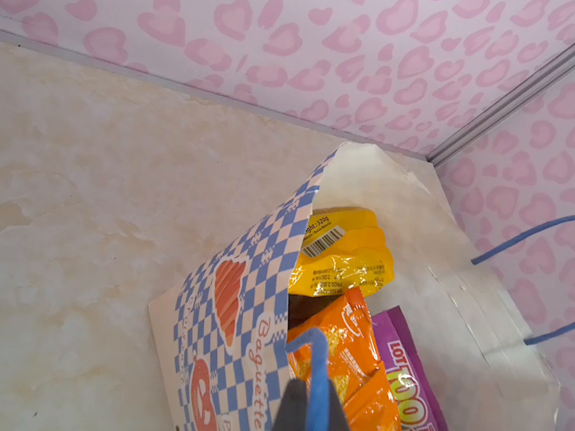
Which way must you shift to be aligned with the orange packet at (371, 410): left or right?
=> Should be right.
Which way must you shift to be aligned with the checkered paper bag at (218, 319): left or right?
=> Should be left.
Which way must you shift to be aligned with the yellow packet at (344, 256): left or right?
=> Should be right.
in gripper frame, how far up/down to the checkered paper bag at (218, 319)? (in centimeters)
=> The up/down move of the end effector in its own frame that lines it up with the checkered paper bag at (218, 319) is 10.0 centimeters down.
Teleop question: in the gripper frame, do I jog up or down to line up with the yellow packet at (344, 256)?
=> To aim directly at the yellow packet at (344, 256), the end effector must shift, in its own frame, down.
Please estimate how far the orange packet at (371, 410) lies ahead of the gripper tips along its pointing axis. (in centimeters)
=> Approx. 10.5 centimeters.
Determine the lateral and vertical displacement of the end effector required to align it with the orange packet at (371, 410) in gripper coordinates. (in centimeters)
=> Aligning the claw with the orange packet at (371, 410) in the gripper's own frame takes 4.7 centimeters right and 15.9 centimeters down.
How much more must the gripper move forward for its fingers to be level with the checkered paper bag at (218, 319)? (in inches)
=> The checkered paper bag at (218, 319) is 5.0 inches ahead.
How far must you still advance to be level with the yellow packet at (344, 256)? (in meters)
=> The yellow packet at (344, 256) is 0.200 meters ahead.
